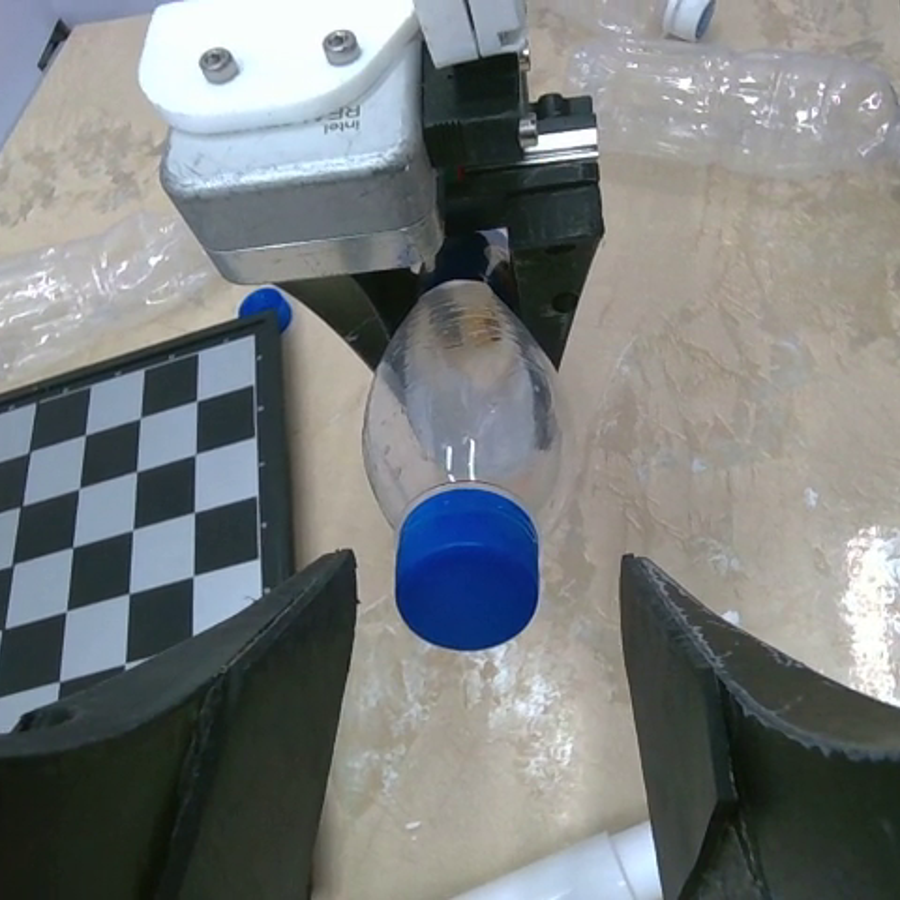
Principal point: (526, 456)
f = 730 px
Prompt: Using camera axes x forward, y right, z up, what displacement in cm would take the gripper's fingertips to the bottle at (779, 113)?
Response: [24.7, 14.6, 21.1]

